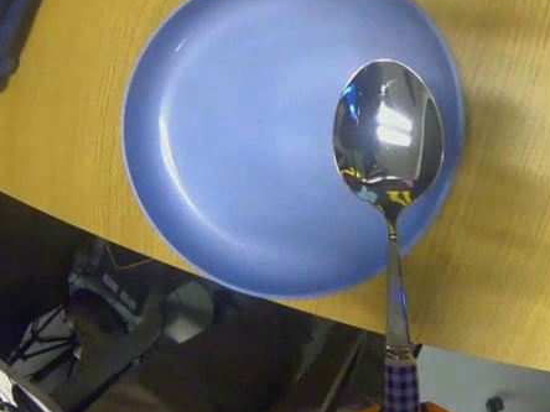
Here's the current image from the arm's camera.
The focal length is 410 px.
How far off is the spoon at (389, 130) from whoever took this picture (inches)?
6.4
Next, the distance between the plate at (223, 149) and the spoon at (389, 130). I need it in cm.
12.0
